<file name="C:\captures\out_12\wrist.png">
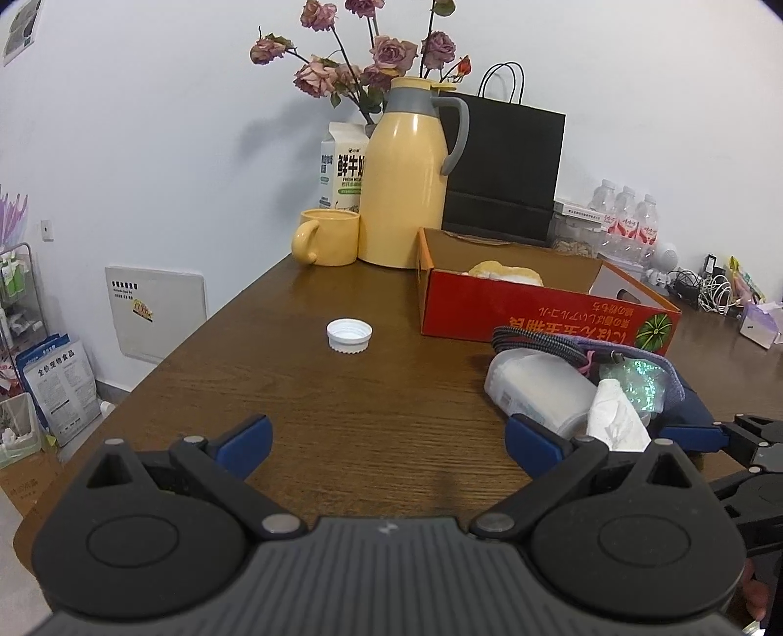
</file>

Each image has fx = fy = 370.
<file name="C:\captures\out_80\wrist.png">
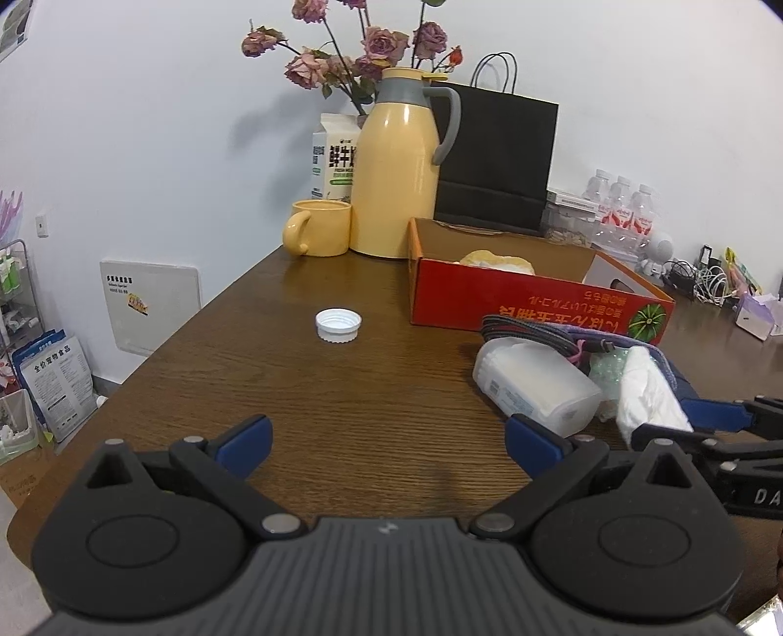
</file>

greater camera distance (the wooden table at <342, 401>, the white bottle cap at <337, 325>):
white bottle cap
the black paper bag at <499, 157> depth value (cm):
61.7
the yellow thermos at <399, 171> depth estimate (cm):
51.0
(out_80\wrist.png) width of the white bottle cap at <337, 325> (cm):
4.1
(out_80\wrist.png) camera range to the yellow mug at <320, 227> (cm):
52.7
